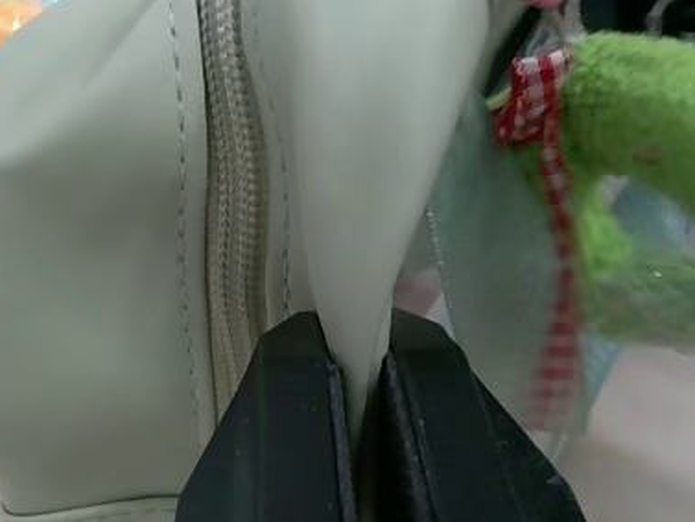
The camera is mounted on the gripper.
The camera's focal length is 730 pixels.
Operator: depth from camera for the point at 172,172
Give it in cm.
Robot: 9.6 centimeters
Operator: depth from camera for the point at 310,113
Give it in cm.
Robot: 8.2 centimeters
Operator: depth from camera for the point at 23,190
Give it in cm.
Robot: 9.8 centimeters
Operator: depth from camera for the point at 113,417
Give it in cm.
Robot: 11.2 centimeters
